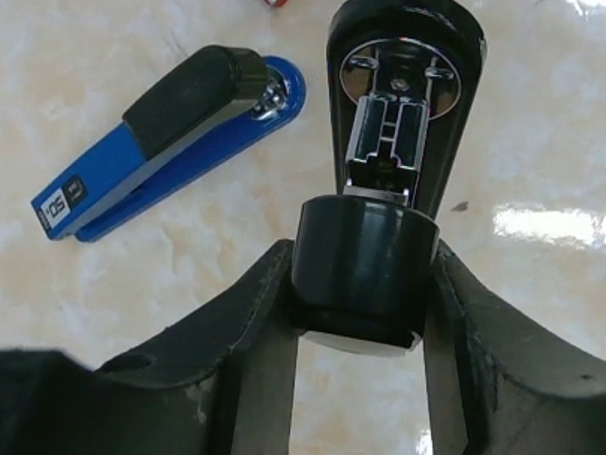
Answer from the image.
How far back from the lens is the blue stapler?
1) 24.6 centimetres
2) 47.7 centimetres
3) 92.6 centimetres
1)
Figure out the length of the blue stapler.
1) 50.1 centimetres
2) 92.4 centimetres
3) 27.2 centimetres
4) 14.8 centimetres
4)
